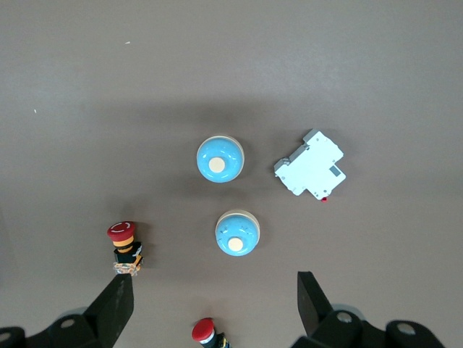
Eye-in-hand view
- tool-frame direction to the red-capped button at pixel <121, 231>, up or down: down
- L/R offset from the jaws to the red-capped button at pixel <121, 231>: left: 14.8 centimetres
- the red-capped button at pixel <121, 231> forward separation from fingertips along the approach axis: 23.4 centimetres
